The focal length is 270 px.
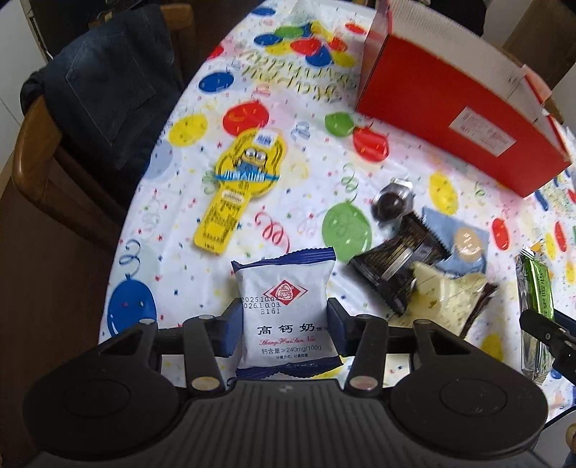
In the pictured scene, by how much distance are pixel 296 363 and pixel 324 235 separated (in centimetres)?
10.7

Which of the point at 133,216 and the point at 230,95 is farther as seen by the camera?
the point at 230,95

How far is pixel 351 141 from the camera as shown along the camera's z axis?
252 millimetres

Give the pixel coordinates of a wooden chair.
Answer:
(34,151)

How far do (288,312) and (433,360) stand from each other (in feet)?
0.30

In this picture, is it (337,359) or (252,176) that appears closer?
(337,359)

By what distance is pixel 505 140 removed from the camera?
0.21 m

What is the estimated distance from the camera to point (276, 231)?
8.33 inches

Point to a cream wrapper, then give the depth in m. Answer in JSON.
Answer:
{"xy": [443, 298], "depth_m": 0.156}

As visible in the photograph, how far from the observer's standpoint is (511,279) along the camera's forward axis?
0.741ft

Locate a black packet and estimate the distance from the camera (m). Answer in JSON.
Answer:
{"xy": [395, 268], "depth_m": 0.184}

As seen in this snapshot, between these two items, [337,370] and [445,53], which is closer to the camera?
[337,370]

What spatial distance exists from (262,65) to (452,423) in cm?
36.1

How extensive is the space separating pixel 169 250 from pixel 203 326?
0.12 meters

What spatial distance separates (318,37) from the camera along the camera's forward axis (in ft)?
1.03

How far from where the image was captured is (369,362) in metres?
0.07

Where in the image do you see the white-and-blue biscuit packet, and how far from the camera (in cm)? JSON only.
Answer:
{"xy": [286, 309], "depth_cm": 14.6}

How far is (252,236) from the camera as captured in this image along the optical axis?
208mm

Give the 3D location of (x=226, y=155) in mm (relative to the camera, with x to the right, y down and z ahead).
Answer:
(-50, -72, 219)

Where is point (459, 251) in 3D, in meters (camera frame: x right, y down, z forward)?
(0.162, 0.010, 0.211)

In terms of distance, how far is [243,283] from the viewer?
0.15 metres

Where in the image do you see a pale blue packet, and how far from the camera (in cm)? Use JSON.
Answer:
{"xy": [464, 245], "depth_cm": 21.2}
